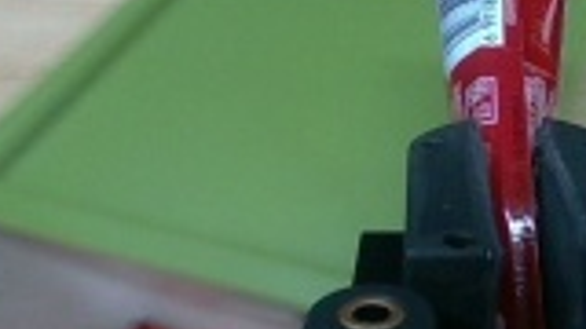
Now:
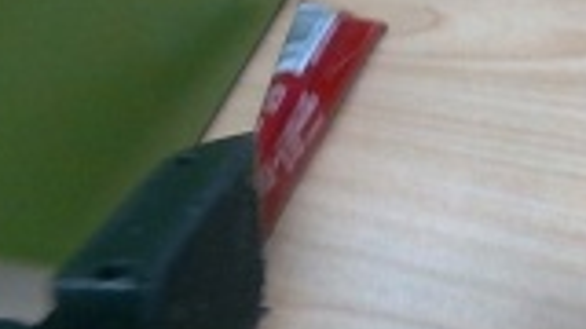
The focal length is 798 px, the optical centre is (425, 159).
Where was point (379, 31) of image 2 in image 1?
out of view
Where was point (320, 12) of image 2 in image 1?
out of view
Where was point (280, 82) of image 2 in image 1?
out of view
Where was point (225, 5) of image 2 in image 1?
out of view
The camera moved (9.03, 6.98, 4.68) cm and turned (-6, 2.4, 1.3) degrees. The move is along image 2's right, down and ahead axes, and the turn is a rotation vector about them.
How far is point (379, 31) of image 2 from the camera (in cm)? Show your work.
Match in image 1: out of view, so can't triangulate
Depth by eye ≈ 22.9 cm
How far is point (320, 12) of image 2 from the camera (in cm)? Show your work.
Match in image 1: out of view, so can't triangulate
Depth by eye ≈ 22.1 cm
